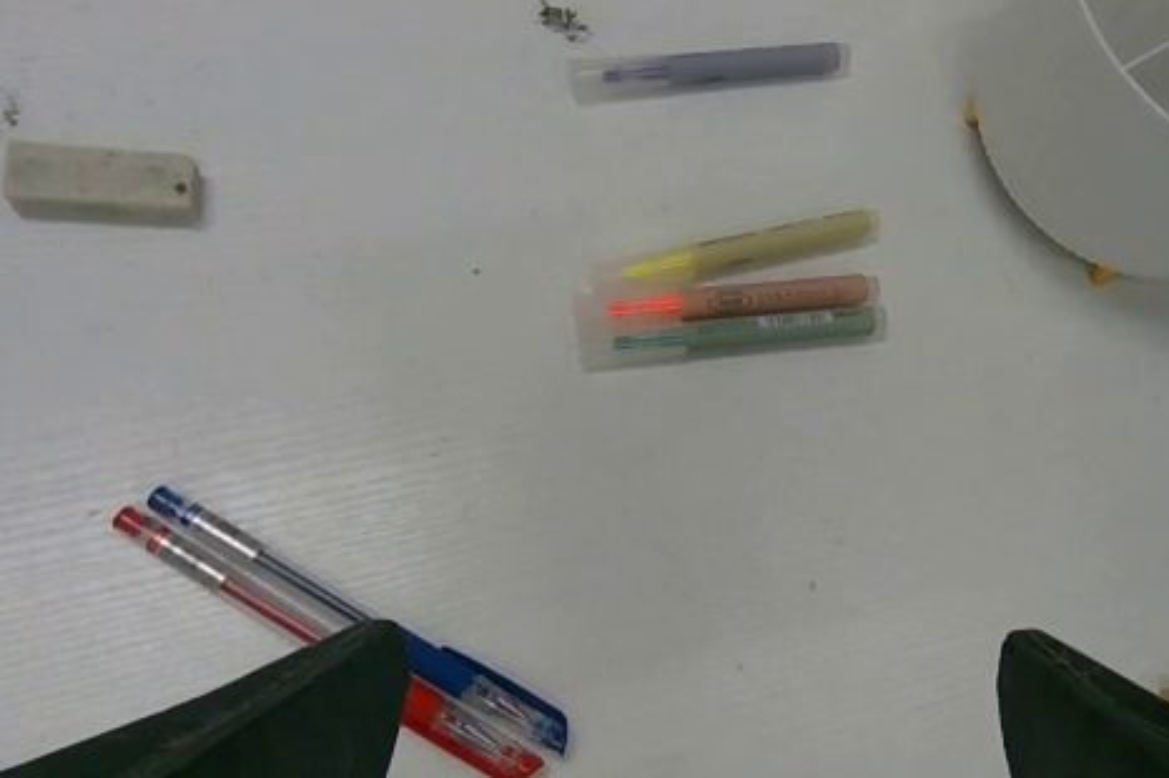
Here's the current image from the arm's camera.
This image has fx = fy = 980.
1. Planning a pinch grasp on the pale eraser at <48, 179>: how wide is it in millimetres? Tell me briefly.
roughly 23 millimetres
